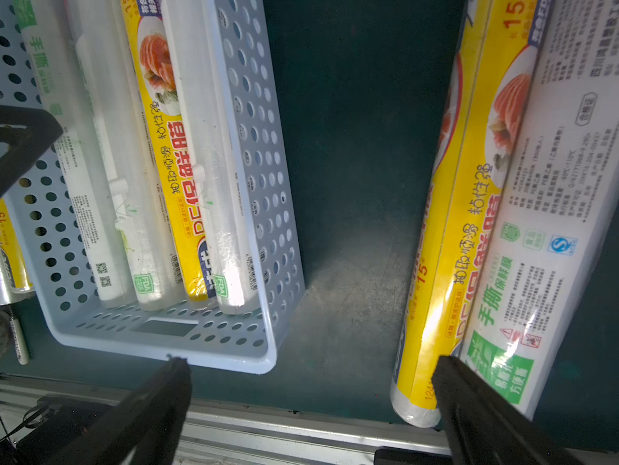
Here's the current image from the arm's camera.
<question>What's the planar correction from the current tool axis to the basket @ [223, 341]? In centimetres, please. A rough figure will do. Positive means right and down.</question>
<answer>[-7, 7]</answer>
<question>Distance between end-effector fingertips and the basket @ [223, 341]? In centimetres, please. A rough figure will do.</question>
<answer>12</answer>
